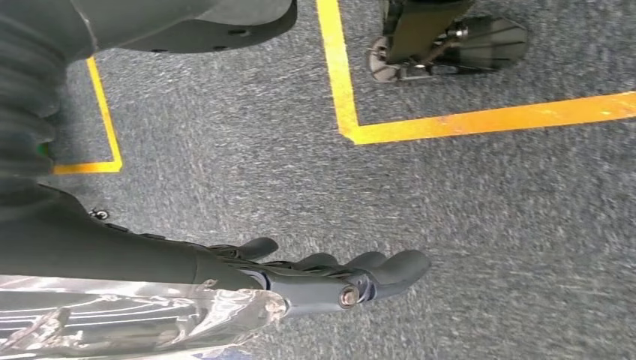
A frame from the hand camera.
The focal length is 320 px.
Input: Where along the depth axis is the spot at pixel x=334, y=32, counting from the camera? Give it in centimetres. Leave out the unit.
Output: 63.8
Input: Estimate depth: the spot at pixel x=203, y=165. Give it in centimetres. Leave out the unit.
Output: 85.1
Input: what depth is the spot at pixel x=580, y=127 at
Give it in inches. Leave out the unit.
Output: 19.5
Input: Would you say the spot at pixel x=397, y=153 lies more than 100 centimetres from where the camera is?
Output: no
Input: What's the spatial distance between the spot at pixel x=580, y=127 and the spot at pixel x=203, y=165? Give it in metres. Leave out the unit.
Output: 0.792
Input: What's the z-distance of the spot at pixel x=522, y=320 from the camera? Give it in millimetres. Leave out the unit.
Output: 576
